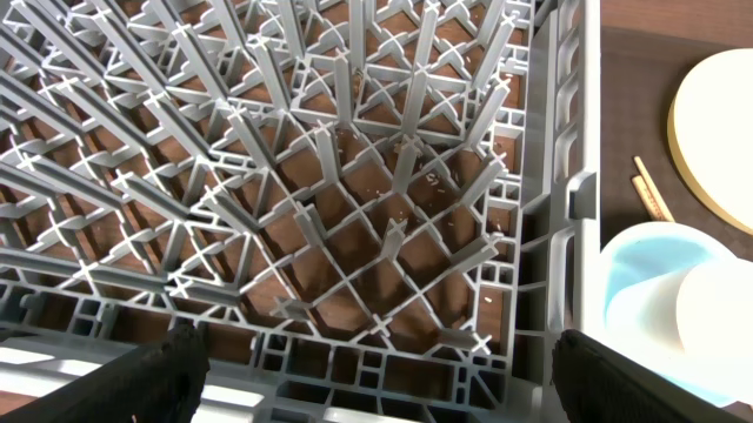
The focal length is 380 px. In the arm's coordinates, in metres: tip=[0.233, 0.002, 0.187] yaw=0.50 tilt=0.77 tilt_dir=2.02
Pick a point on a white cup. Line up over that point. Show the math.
White cup: pixel (680, 315)
Spot straight below the gripper: (363, 339)
Offset right in the image: about 0.171 m
Offset up in the image: about 0.014 m
Image right, in the arm's axes = (cos(yaw), sin(yaw)) = (cos(0.50), sin(0.50)) = (0.878, 0.479)
Image up, in the arm's axes = (-sin(yaw), cos(yaw)) = (-0.479, 0.878)
Move = offset right * image right + offset up * image up = 0.171 * (0.878, 0.479) + 0.014 * (-0.479, 0.878) = (0.143, 0.094) m
Target = tip + move = (0.233, 0.002) + (0.143, 0.094) = (0.376, 0.096) m
Length of the move = sqrt(0.143^2 + 0.094^2) = 0.171 m
Lined up to begin with (within 0.02 m)? 0.171 >= 0.02, so no
